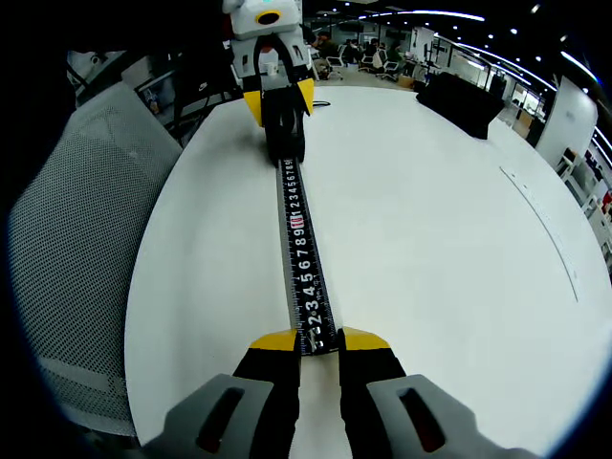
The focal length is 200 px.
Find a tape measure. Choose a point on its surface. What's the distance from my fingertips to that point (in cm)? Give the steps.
Where the fingertips would meet: pixel (319, 327), depth ≈ 12.5 cm
Tape measure: pixel (313, 319), depth ≈ 11.6 cm
Forward = object depth - fingertip depth = 11.6 - 12.5 = -0.9 cm
Right of the fingertips ≈ -0.4 cm
Down from the fingertips ≈ -1.0 cm
Total distance = √(forward² + right² + down²) = √((-0.9)² + (-0.4)² + (-1.0)²) = 1.4 cm
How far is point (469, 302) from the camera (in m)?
0.128
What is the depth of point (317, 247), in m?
0.166
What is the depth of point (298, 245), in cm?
15.5
